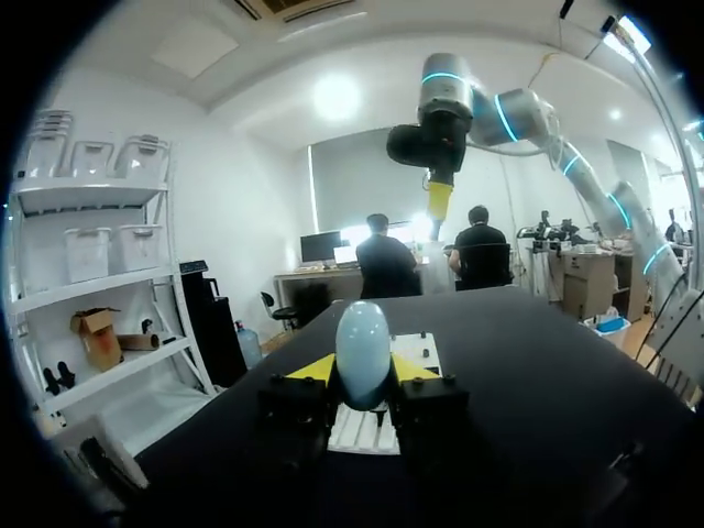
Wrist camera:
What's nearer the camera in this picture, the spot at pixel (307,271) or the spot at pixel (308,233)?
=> The spot at pixel (307,271).
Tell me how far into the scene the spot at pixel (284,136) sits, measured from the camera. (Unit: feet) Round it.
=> 8 ft.
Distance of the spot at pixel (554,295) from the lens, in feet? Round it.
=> 5 ft.
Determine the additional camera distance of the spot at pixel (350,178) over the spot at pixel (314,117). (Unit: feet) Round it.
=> 2 ft.
